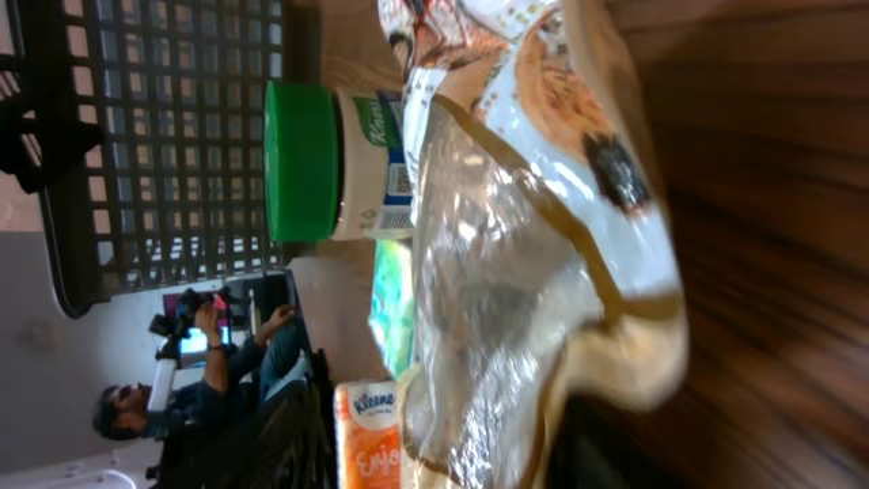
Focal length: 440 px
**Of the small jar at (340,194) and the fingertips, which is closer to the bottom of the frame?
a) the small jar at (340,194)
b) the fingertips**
b

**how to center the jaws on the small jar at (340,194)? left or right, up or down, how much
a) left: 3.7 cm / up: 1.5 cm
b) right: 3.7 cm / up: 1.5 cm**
a

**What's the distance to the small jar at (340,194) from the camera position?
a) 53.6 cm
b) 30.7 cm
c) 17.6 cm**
c

